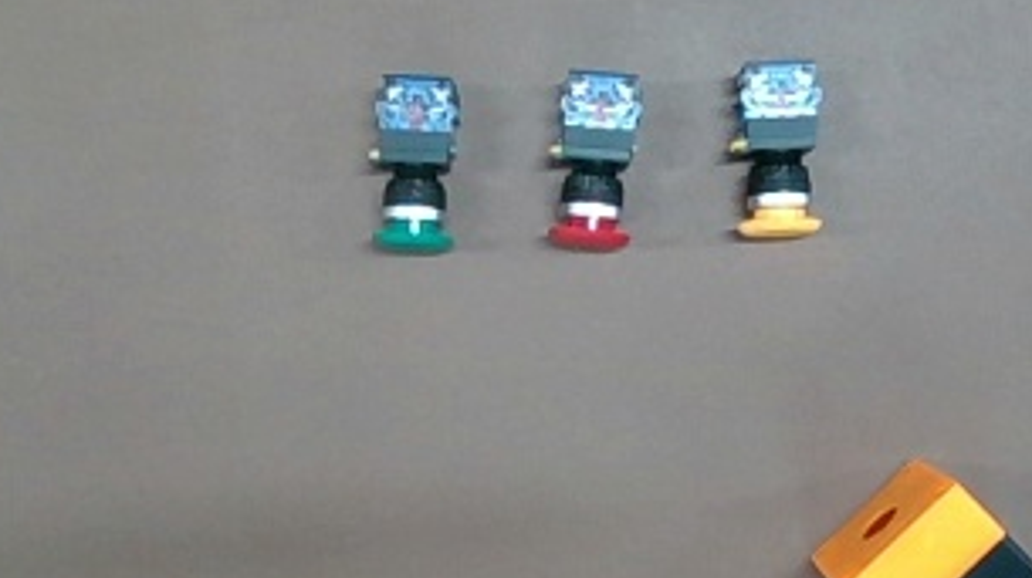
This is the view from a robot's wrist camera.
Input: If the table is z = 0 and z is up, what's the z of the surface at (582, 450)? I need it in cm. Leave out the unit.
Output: 0.0
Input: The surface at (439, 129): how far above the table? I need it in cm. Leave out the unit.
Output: 3.0
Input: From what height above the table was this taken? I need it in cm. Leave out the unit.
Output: 64.4
